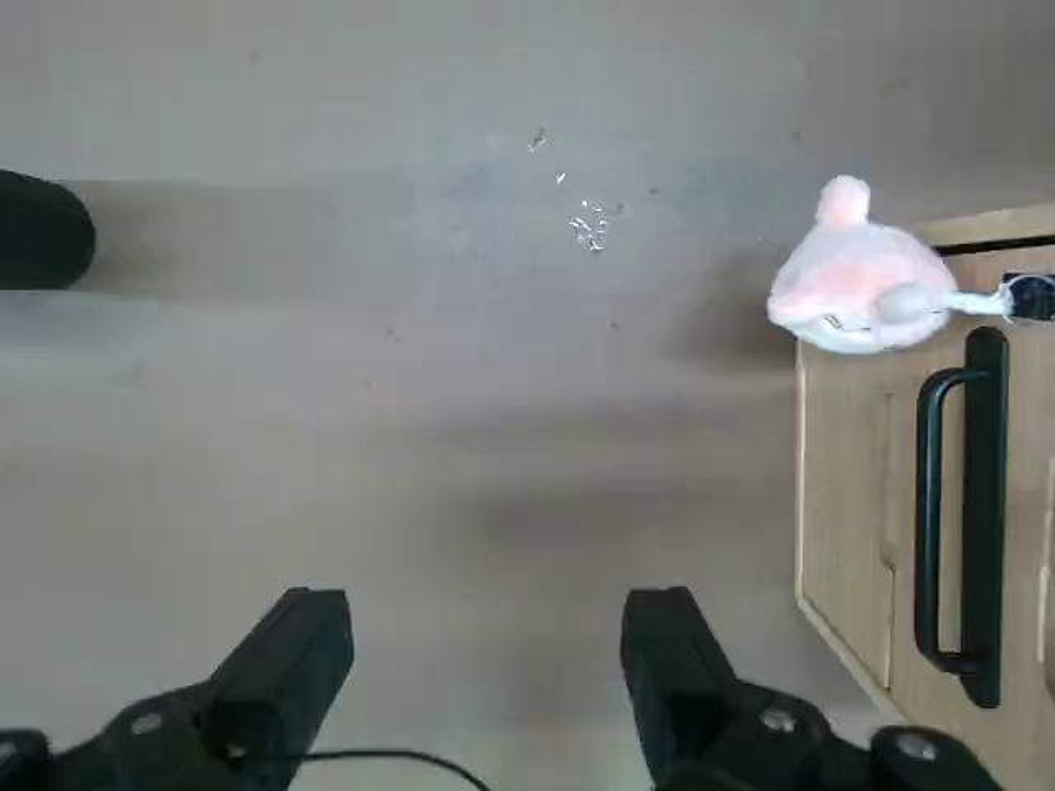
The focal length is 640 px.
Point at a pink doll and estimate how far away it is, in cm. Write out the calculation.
Location: (861, 292)
Edge pixels: (839, 351), (921, 243)
Apparent span = √((921 − 839)² + (351 − 243)²) = 136 px
Real span ≈ 6.8 cm
Distance = focal length × real span ÷ apparent span = 640 × 6.8 ÷ 136 = 32.0 cm
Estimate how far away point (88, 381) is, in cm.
57.8
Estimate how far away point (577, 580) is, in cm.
61.0
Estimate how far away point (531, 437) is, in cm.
58.6
